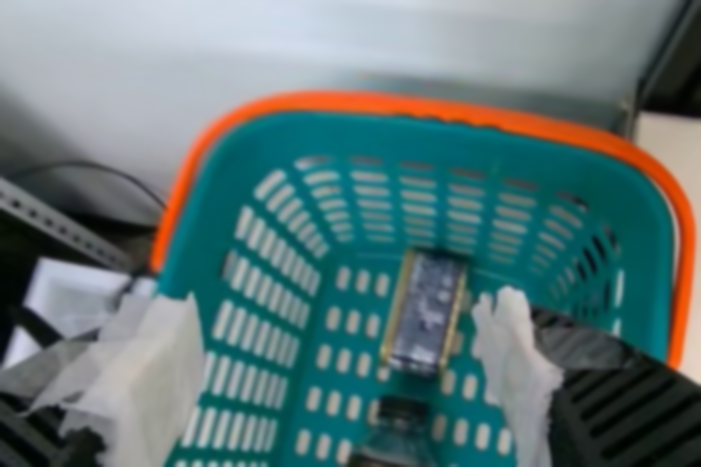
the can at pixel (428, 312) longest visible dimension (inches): 3.9
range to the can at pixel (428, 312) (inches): 16.9
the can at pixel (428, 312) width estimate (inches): 2.0
